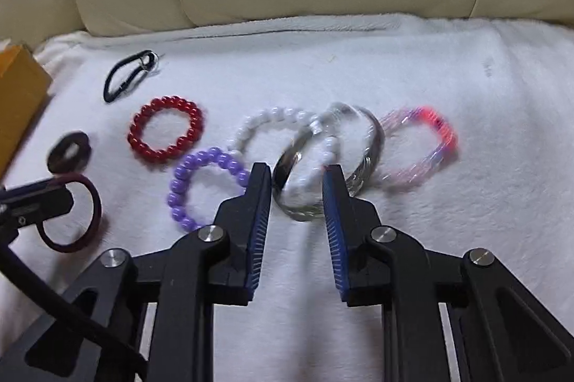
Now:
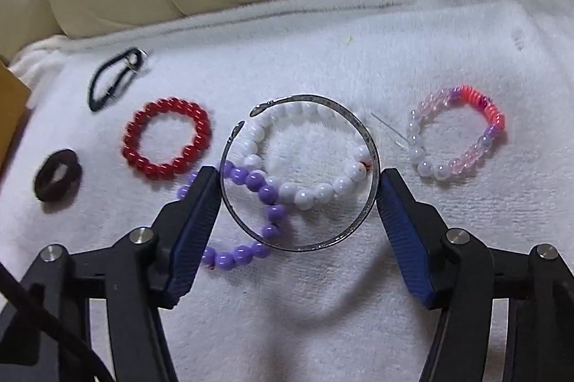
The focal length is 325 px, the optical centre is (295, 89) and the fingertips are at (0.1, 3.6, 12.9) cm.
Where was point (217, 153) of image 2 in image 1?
[205, 145]
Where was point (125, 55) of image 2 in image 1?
[139, 56]
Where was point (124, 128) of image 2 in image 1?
[132, 118]
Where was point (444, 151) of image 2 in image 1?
[396, 161]
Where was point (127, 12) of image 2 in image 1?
[145, 18]
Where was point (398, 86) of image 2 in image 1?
[365, 102]
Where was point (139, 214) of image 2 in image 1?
[135, 189]
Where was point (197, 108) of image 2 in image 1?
[193, 106]
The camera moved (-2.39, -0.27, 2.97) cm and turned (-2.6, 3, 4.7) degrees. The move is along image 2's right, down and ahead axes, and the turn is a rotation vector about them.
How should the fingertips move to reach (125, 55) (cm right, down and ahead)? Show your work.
Match in image 1: (139, 56)
Lens distortion: too large to triangulate
Estimated depth ≈ 24.1 cm
Right of the camera ≈ -14.1 cm
Down from the camera ≈ -2.8 cm
Offset = (right, down, depth) − fingertips = (-14.1, -2.8, 24.1) − (0.1, 3.6, 12.9) = (-14.2, -6.4, 11.2) cm
Would closing now pinch that exact spot? no
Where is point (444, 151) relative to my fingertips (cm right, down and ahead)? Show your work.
Match in image 1: (396, 161)
Lens distortion: too large to triangulate
Estimated depth ≈ 14.6 cm
Right of the camera ≈ 7.3 cm
Down from the camera ≈ 3.0 cm
Offset = (right, down, depth) − fingertips = (7.3, 3.0, 14.6) − (0.1, 3.6, 12.9) = (7.2, -0.6, 1.7) cm
Would closing now pinch that exact spot? no
